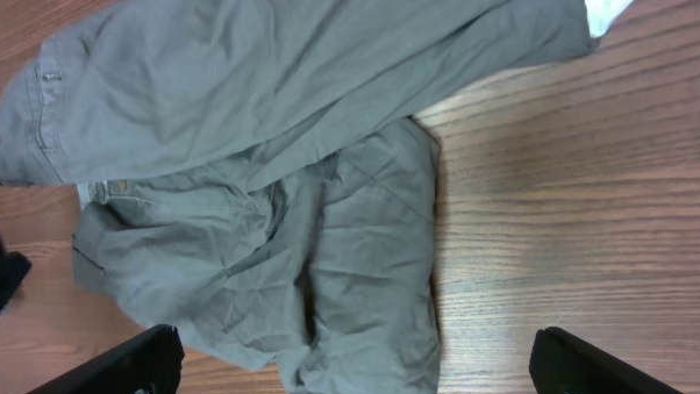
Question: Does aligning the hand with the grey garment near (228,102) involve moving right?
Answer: No.

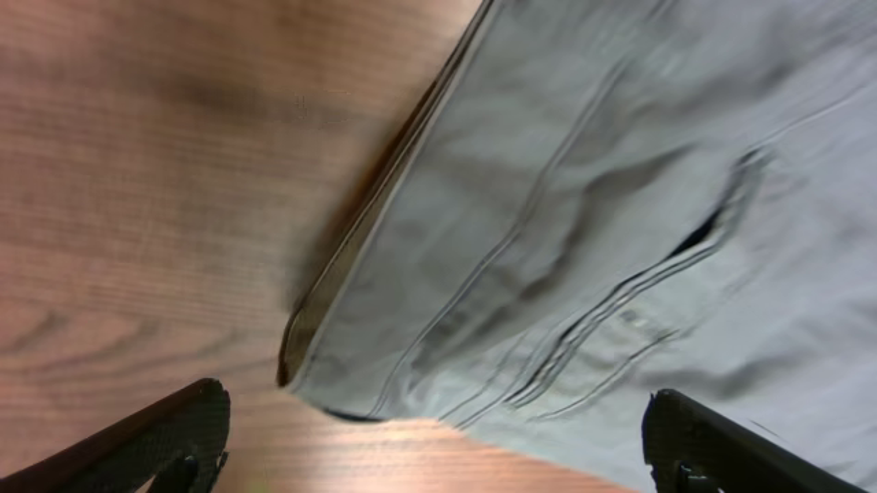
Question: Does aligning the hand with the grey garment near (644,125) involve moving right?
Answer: Yes.

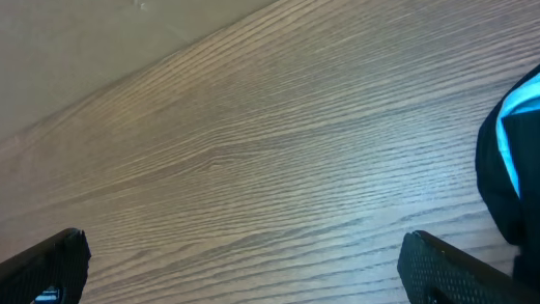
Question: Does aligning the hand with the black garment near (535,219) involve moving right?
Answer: Yes.

